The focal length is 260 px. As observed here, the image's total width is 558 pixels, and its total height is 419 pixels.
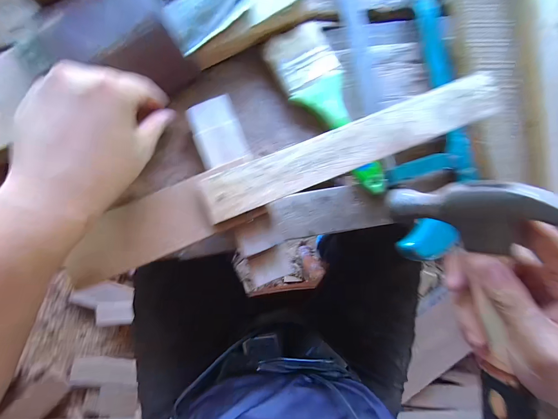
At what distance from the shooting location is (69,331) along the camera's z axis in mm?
960

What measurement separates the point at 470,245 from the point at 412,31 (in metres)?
0.246

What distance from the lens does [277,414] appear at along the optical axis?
10.90 inches

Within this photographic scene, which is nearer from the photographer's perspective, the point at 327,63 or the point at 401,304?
the point at 327,63

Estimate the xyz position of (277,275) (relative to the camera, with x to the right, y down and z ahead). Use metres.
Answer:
(-0.002, 0.065, 0.255)

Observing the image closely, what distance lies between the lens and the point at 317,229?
0.928 feet

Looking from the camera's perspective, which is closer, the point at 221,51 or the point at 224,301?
the point at 221,51

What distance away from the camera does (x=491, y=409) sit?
0.217 meters

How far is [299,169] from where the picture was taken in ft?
0.767

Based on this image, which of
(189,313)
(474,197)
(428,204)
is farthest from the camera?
(189,313)

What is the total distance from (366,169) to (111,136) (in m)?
0.228

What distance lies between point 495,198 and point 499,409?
0.180 metres

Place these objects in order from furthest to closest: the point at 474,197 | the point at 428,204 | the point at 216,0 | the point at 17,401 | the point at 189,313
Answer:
the point at 17,401
the point at 189,313
the point at 216,0
the point at 428,204
the point at 474,197

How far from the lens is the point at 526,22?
25.3 centimetres

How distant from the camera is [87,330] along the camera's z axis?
96.6 cm

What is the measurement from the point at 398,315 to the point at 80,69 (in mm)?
523

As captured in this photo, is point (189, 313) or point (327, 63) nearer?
point (327, 63)

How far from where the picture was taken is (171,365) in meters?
0.398

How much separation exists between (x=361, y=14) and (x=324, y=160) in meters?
0.183

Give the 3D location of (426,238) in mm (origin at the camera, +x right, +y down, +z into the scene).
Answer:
(148, 29, 261)

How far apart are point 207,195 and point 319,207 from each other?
0.121 meters

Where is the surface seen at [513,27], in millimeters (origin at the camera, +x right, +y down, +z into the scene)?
(234, -181, 258)

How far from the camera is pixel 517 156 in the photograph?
274mm
